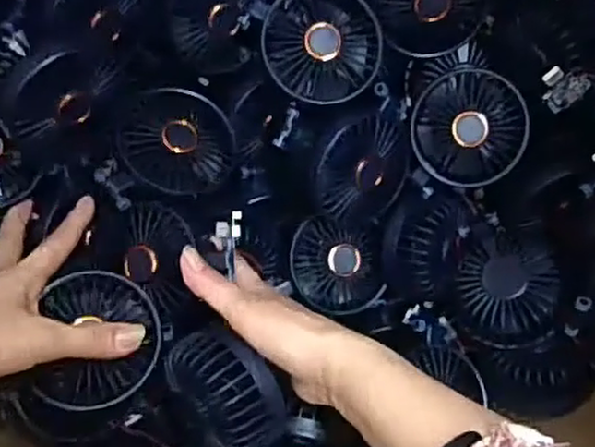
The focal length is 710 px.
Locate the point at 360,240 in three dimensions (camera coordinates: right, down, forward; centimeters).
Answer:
(5.2, 1.4, 58.1)

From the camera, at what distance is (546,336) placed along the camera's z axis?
0.503 meters

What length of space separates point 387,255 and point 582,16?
0.736 feet

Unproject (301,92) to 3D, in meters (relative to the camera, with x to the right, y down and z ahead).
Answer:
(0.003, -0.097, 0.525)

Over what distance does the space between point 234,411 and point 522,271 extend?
229 millimetres

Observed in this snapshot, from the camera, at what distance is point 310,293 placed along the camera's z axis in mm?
567

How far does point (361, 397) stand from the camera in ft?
1.324

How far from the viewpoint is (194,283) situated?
44.8 cm

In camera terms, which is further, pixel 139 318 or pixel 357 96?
pixel 357 96

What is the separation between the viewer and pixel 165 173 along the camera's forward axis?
524mm

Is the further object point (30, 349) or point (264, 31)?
point (264, 31)

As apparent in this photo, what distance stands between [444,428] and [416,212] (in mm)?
222

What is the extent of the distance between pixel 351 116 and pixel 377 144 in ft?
0.101

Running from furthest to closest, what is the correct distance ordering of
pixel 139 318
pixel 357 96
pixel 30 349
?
pixel 357 96
pixel 139 318
pixel 30 349

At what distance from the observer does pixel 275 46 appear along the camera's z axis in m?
0.529

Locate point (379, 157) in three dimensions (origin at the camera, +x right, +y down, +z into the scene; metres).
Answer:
(0.061, -0.049, 0.527)

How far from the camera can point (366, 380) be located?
15.93 inches

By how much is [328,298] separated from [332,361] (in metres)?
0.150

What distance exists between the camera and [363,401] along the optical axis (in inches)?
15.81

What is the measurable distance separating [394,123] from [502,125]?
0.083 metres

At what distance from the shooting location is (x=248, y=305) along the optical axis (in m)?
0.443

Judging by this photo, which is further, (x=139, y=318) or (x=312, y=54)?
(x=312, y=54)

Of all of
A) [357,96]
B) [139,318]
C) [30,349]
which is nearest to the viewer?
[30,349]
